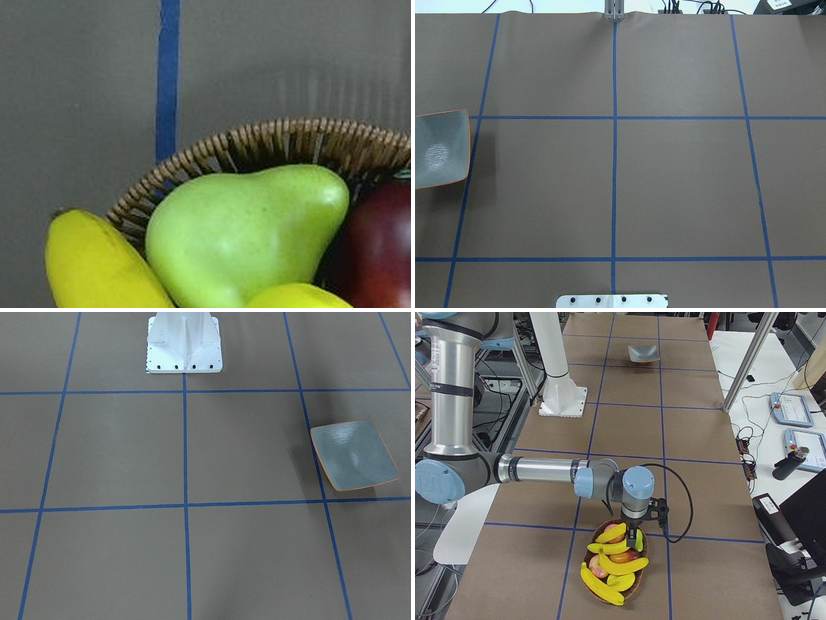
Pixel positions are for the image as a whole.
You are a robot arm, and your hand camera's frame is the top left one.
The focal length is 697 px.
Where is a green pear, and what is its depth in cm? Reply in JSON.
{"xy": [239, 232], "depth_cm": 25.2}
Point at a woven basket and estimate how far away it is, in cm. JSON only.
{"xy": [261, 140], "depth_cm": 27.9}
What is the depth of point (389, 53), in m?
0.340
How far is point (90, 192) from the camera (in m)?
0.337
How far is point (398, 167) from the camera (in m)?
0.274
